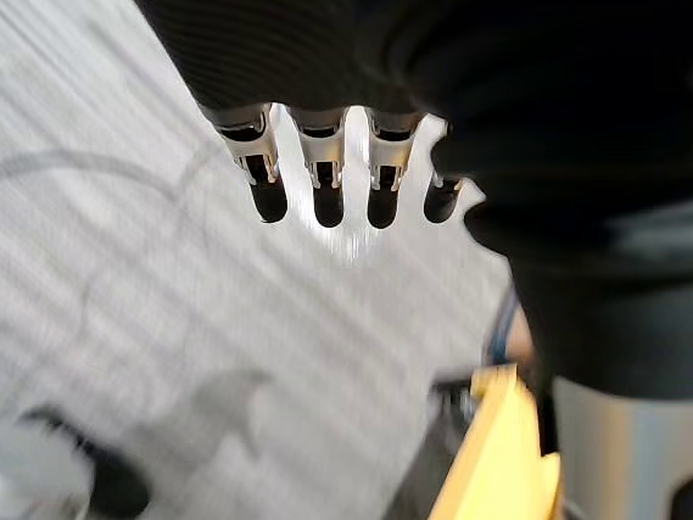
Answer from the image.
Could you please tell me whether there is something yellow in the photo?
Yes, there is a yellow object near the bottom of the photo.
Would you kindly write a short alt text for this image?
A black robotic hand with metallic finger joints reaches over a streaked grey surface.
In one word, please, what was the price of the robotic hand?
Unknown
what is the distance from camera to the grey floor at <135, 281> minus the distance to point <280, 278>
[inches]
-4.2 in
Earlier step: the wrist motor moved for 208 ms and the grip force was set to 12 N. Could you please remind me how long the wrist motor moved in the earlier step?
The wrist motor moved for 208 ms.
